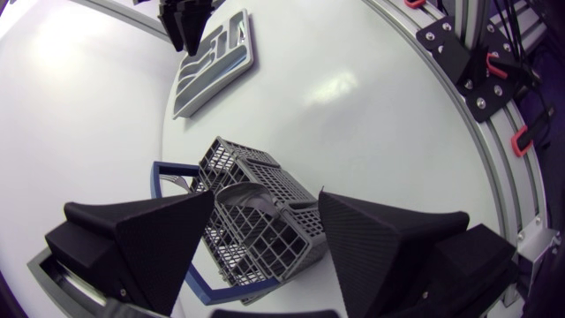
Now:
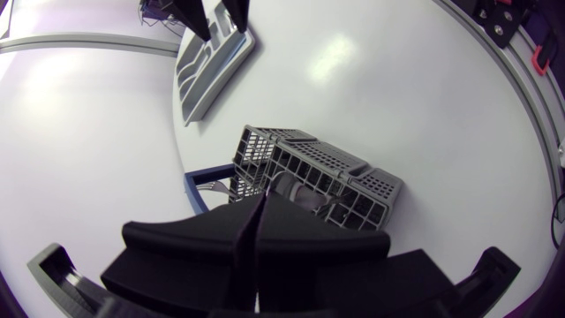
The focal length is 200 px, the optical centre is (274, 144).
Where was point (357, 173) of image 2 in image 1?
[299, 207]
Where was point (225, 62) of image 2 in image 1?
[225, 71]
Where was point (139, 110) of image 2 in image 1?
[137, 90]
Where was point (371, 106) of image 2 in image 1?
[336, 148]
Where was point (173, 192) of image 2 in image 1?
[146, 176]
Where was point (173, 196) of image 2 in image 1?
[145, 180]
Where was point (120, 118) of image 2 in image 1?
[118, 92]
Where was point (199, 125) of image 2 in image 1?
[186, 122]
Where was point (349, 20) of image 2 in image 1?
[341, 63]
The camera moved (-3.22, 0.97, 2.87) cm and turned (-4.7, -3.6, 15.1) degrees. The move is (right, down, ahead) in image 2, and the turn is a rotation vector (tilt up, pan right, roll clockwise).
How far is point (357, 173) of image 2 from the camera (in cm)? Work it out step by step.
In image 1: (299, 207)
Lens distortion: too large to triangulate
Depth ≈ 22.4 cm
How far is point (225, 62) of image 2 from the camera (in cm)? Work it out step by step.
In image 1: (225, 71)
Lens distortion: too large to triangulate
Depth ≈ 51.8 cm
